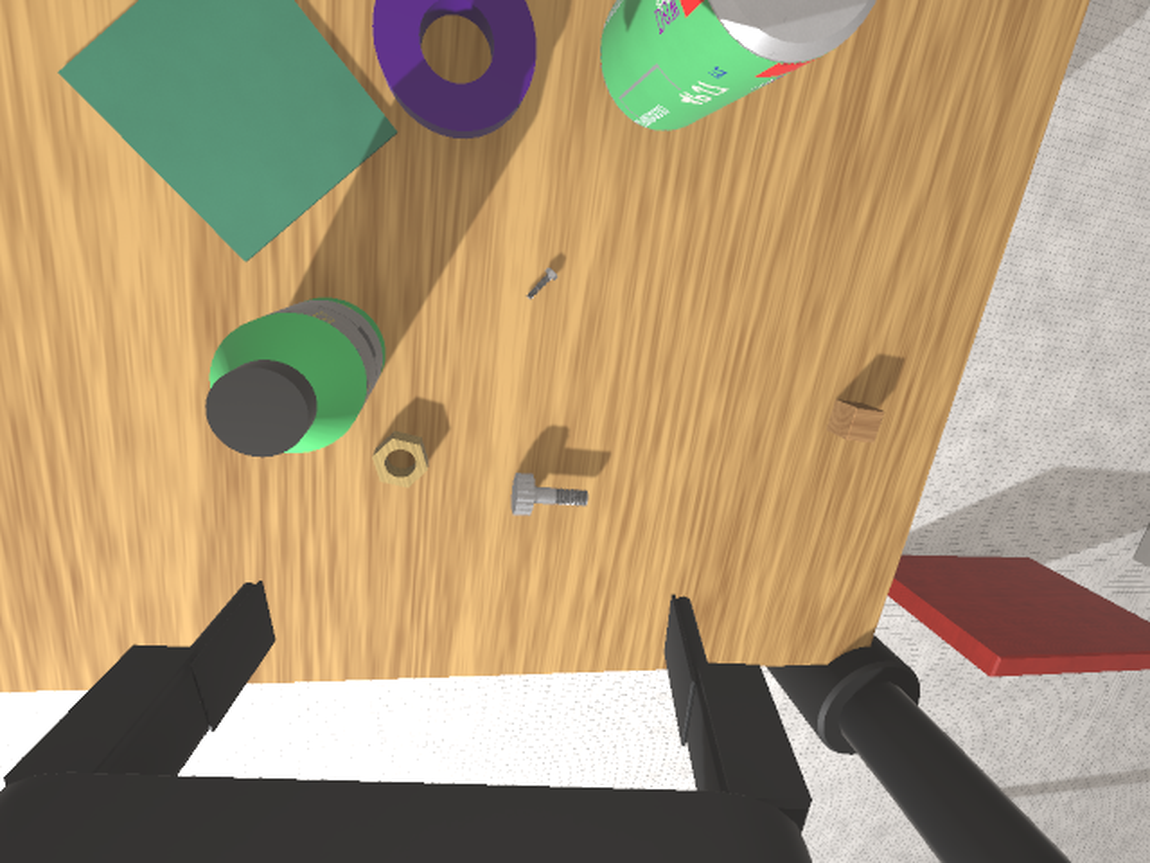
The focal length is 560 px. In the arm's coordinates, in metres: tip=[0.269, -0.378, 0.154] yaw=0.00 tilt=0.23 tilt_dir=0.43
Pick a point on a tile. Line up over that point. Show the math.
Tile: at (232, 108)
Where the gripper would land: (460, 426)
Gap right in the picture ≈ -0.095 m
Gap up in the picture ≈ 0.151 m
Picture right, in the arm's axes = (cos(yaw), sin(yaw)) = (cos(0.00), sin(0.00)) = (1.000, 0.000)
Picture up, in the arm's axes = (-sin(yaw), cos(yaw)) = (0.000, 1.000)
Move = gap right * picture right + gap up * picture up = -0.095 * (1.000, 0.000) + 0.151 * (0.000, 1.000) = (-0.095, 0.151) m
New position = tip + move = (0.269, -0.378) + (-0.095, 0.151) = (0.174, -0.227) m
Length of the move = sqrt((-0.095)^2 + 0.151^2) = 0.178 m
Lined up to begin with (within 0.02 m)? 0.178 >= 0.02, so no
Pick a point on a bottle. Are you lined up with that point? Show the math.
Bottle: at (293, 378)
Where the gripper would land: (460, 426)
Gap right in the picture ≈ -0.053 m
Gap up in the picture ≈ 0.054 m
Picture right, in the arm's axes = (cos(yaw), sin(yaw)) = (cos(0.00), sin(0.00)) = (1.000, 0.000)
Picture up, in the arm's axes = (-sin(yaw), cos(yaw)) = (0.000, 1.000)
Move = gap right * picture right + gap up * picture up = -0.053 * (1.000, 0.000) + 0.054 * (0.000, 1.000) = (-0.053, 0.054) m
New position = tip + move = (0.269, -0.378) + (-0.053, 0.054) = (0.216, -0.324) m
Length of the move = sqrt((-0.053)^2 + 0.054^2) = 0.076 m
Lined up (within 0.02 m)? 0.076 >= 0.02, so no
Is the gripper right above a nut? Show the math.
Nut: at (401, 473)
Where the gripper would land: (460, 426)
Gap right in the picture ≈ -0.032 m
Gap up in the picture ≈ -0.024 m
Picture right, in the arm's axes = (cos(yaw), sin(yaw)) = (cos(0.00), sin(0.00)) = (1.000, 0.000)
Picture up, in the arm's axes = (-sin(yaw), cos(yaw)) = (0.000, 1.000)
Move = gap right * picture right + gap up * picture up = -0.032 * (1.000, 0.000) + (-0.024) * (0.000, 1.000) = (-0.032, -0.024) m
New position = tip + move = (0.269, -0.378) + (-0.032, -0.024) = (0.237, -0.402) m
Length of the move = sqrt((-0.032)^2 + (-0.024)^2) = 0.040 m
Lined up (within 0.02 m)? 0.040 >= 0.02, so no
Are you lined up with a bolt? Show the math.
Bolt: at (530, 495)
Where the gripper would land: (460, 426)
Gap right in the picture ≈ 0.038 m
Gap up in the picture ≈ -0.034 m
Picture right, in the arm's axes = (cos(yaw), sin(yaw)) = (cos(0.00), sin(0.00)) = (1.000, 0.000)
Picture up, in the arm's axes = (-sin(yaw), cos(yaw)) = (0.000, 1.000)
Move = gap right * picture right + gap up * picture up = 0.038 * (1.000, 0.000) + (-0.034) * (0.000, 1.000) = (0.038, -0.034) m
New position = tip + move = (0.269, -0.378) + (0.038, -0.034) = (0.307, -0.412) m
Length of the move = sqrt(0.038^2 + (-0.034)^2) = 0.051 m
Lined up (within 0.02 m)? 0.051 >= 0.02, so no
